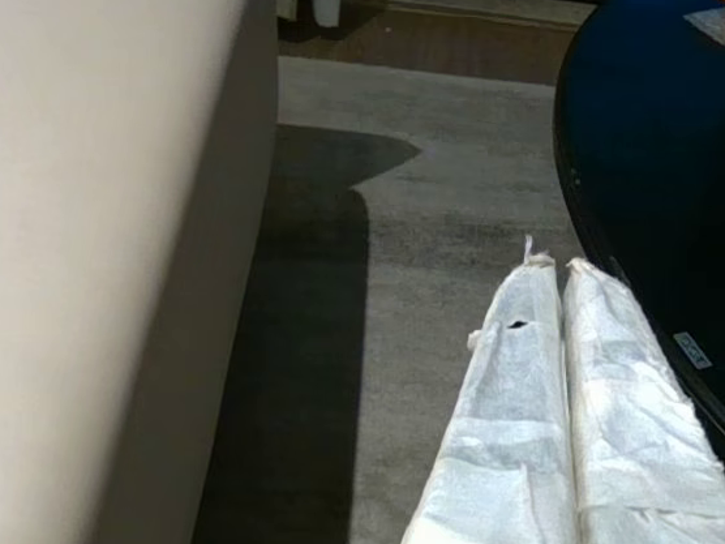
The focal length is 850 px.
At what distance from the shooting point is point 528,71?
1.53 meters

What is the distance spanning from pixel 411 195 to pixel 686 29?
57.3 cm

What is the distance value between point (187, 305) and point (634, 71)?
0.38 meters

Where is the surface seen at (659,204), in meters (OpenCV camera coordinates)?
(0.189, -0.043, 0.523)

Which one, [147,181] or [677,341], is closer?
[677,341]

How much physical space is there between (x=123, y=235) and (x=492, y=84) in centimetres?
111.6

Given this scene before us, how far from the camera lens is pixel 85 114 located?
0.54 meters

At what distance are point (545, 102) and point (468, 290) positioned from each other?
504 millimetres

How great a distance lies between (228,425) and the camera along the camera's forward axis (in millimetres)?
918

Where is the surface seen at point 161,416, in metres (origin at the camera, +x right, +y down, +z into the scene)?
(-0.110, 0.081, 0.483)

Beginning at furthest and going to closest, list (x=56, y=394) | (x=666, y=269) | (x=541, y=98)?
(x=541, y=98), (x=666, y=269), (x=56, y=394)

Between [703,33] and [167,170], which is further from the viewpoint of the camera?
[703,33]

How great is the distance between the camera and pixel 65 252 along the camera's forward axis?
1.503ft

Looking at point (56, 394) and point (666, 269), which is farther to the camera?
point (666, 269)

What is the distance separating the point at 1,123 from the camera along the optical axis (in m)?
0.53

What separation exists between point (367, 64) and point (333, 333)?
64.4cm

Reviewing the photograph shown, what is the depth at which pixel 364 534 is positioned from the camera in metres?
0.82

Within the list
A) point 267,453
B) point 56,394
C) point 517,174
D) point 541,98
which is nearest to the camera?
point 56,394

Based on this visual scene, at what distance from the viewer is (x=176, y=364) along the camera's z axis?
51.4cm

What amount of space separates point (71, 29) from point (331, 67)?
2.992 ft

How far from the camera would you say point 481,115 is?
140.6 centimetres

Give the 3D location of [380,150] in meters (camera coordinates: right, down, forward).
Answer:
(0.031, -0.182, 1.310)

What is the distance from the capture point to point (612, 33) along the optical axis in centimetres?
68.7
